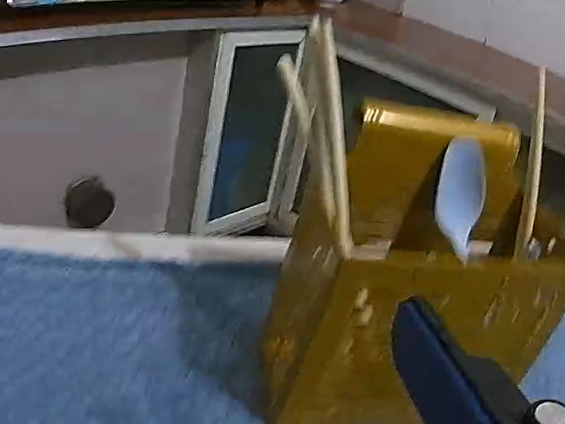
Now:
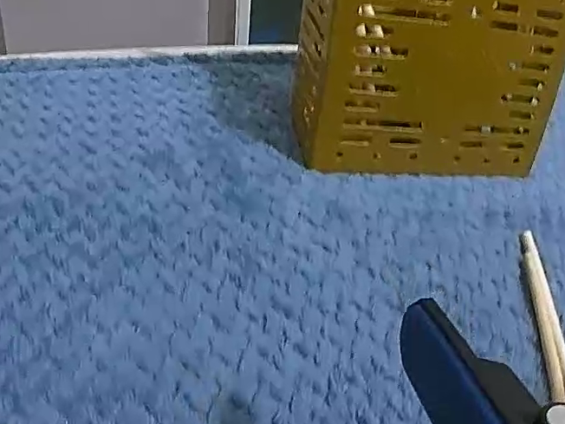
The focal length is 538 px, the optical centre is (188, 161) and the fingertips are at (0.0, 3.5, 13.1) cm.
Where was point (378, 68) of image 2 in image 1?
[360, 343]
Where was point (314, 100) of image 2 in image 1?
[287, 357]
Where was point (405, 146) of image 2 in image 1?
[374, 406]
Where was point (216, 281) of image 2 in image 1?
out of view
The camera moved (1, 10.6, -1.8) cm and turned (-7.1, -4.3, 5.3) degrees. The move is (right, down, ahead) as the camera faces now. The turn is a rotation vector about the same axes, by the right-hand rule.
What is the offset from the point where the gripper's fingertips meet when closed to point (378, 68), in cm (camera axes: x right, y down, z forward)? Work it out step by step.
Same point in image 1: (360, 343)
Lens distortion: too large to triangulate
Depth by eye ≈ 26.4 cm
Right of the camera ≈ 9.9 cm
Down from the camera ≈ -4.9 cm
From the fingertips = (right, down, depth) - fingertips = (9.9, -4.9, 26.4) - (0.0, 3.5, 13.1) = (9.9, -8.4, 13.3) cm
Between the fingers? no
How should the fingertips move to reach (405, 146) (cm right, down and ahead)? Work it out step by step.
Same point in image 1: (374, 406)
Lens distortion: too large to triangulate
Depth by eye ≈ 28.6 cm
Right of the camera ≈ 12.3 cm
Down from the camera ≈ -0.8 cm
From the fingertips = (right, down, depth) - fingertips = (12.3, -0.8, 28.6) - (0.0, 3.5, 13.1) = (12.3, -4.3, 15.5) cm
Between the fingers? no
